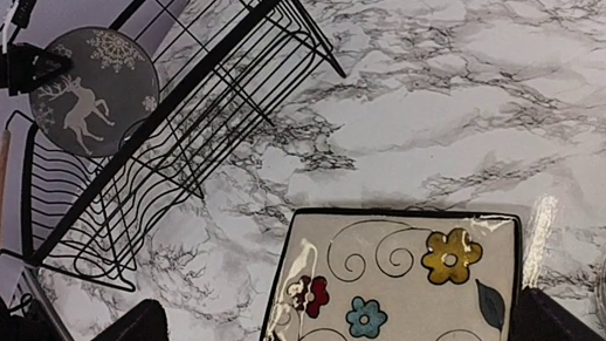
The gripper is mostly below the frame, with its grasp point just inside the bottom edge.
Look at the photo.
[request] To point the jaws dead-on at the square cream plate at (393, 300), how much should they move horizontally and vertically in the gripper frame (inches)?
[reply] right by 2, down by 7
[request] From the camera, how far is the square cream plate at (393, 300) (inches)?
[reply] 12
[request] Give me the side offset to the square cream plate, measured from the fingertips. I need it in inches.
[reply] right by 2
